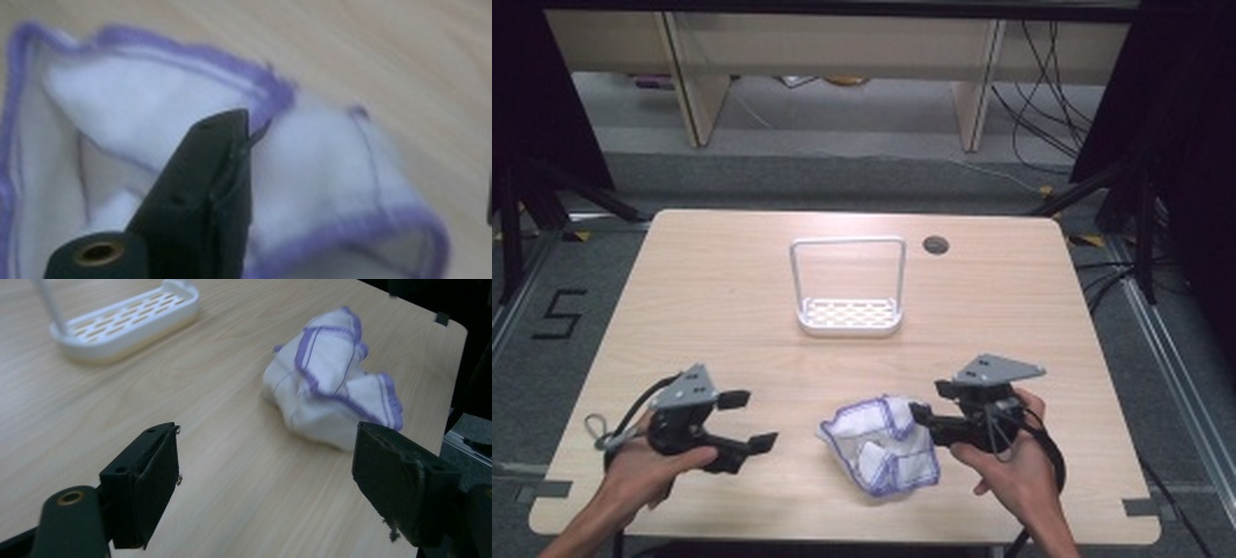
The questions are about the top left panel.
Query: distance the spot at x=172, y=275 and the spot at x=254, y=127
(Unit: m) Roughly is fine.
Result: 0.09 metres.
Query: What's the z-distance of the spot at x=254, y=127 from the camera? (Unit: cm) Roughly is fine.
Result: 15 centimetres.
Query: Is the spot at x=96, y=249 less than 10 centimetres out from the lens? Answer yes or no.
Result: Yes.
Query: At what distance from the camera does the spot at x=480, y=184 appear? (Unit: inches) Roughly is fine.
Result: 8 inches.
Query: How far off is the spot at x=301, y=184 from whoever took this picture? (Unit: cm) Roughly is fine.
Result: 15 centimetres.
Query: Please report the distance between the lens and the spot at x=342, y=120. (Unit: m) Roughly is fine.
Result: 0.16 metres.
